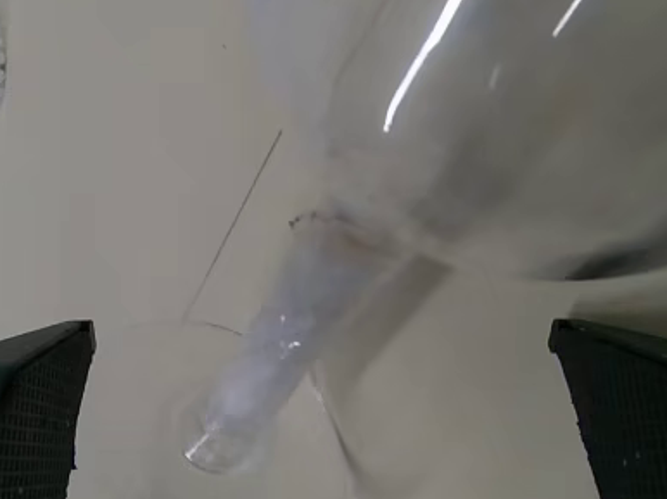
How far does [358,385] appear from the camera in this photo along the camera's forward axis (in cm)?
16.0

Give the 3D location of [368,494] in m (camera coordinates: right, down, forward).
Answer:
(0.008, 0.058, 0.162)

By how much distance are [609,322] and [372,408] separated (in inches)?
2.59

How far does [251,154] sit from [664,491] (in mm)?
148

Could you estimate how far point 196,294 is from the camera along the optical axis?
233mm

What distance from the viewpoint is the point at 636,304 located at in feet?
0.34

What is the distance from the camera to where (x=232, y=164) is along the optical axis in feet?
0.69

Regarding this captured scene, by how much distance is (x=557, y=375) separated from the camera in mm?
110

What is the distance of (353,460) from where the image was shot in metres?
0.17

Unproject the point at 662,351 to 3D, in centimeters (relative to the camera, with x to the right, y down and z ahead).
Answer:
(3.8, 1.2, 8.4)

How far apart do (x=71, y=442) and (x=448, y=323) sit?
0.238 feet

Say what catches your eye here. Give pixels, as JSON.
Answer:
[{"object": "wine glass", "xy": [520, 54]}]

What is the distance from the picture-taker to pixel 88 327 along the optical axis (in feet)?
0.33

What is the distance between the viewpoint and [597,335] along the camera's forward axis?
0.323ft
